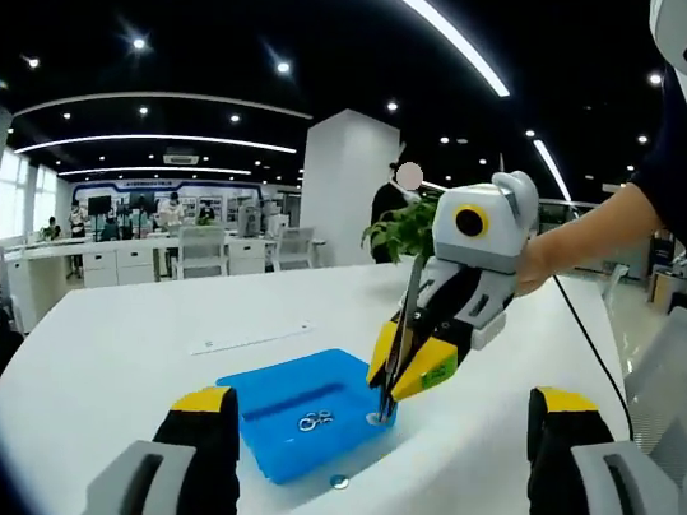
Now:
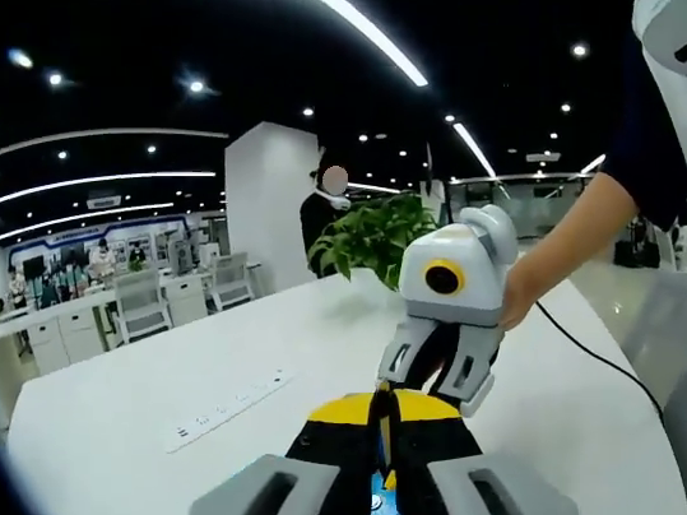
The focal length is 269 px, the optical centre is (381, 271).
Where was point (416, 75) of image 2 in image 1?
[499, 87]
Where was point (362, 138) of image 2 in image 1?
[443, 140]
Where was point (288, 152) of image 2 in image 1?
[369, 142]
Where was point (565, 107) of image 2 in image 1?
[642, 138]
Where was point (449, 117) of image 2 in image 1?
[529, 132]
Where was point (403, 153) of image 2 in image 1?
[483, 161]
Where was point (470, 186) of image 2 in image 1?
[545, 207]
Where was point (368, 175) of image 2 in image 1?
[448, 178]
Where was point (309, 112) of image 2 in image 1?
[393, 107]
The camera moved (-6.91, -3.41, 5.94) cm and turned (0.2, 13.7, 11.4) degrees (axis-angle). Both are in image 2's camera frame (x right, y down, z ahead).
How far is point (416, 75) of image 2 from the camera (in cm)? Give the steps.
Same point in image 1: (499, 87)
Lens distortion: too large to triangulate
Estimated depth ≈ 222.3 cm
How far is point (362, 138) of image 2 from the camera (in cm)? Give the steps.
Same point in image 1: (443, 140)
Lens distortion: too large to triangulate
Estimated depth ≈ 425.1 cm
